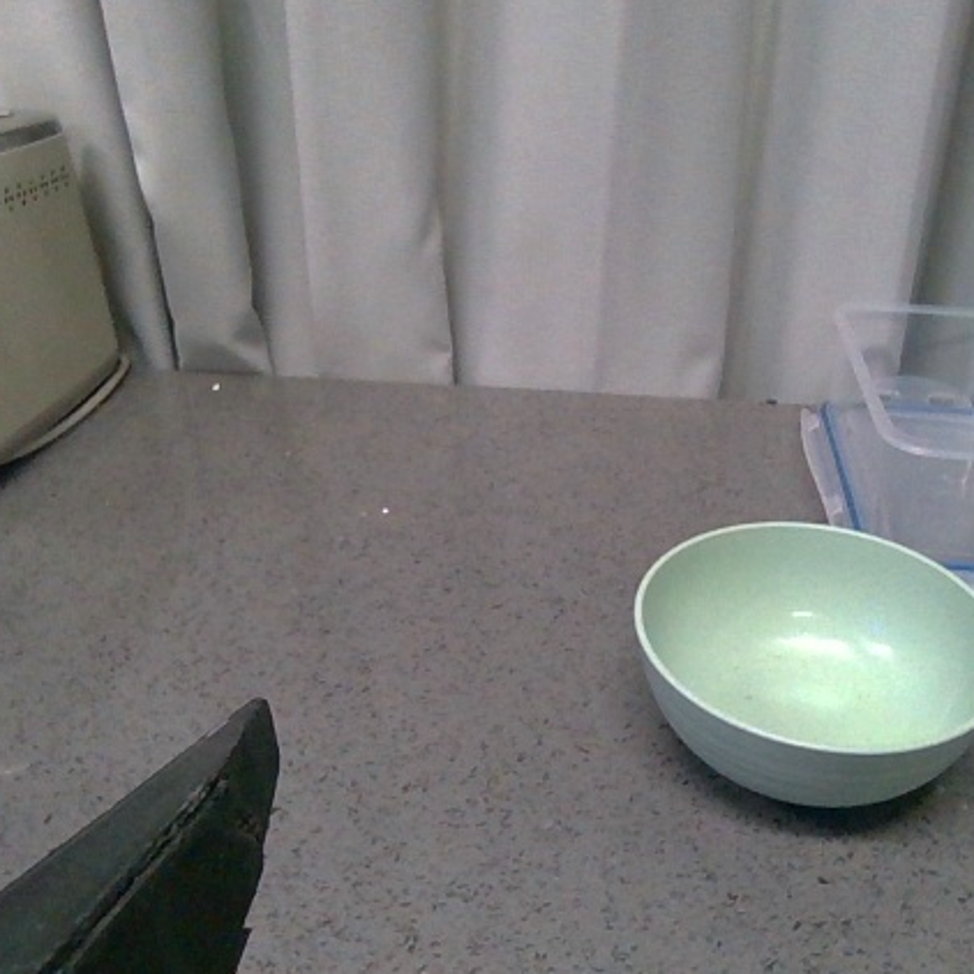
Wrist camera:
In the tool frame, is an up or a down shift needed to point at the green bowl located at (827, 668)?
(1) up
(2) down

(2)

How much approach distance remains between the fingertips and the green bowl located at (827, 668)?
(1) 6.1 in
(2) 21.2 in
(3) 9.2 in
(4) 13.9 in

(3)

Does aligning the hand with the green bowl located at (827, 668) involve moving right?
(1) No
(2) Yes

(2)

